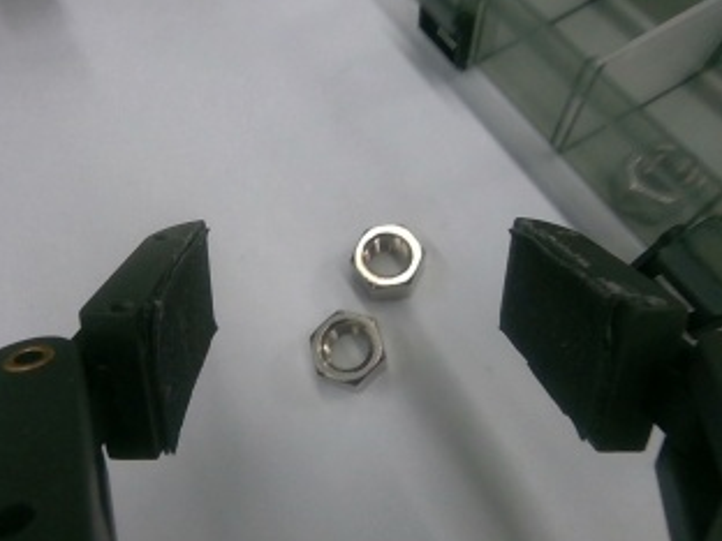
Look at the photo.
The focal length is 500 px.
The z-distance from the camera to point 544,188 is 6.8 in.
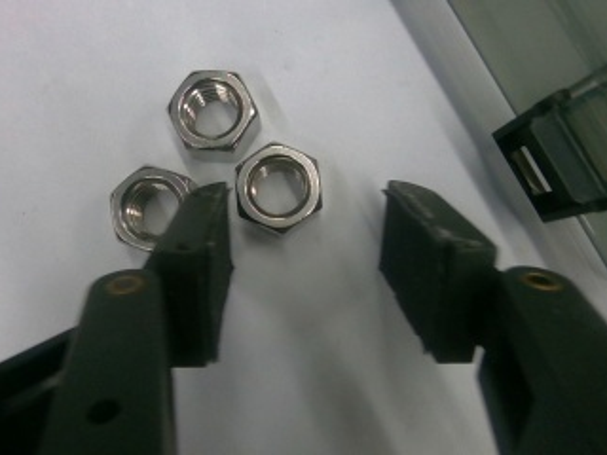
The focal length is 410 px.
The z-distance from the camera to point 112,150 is 4.3 in.
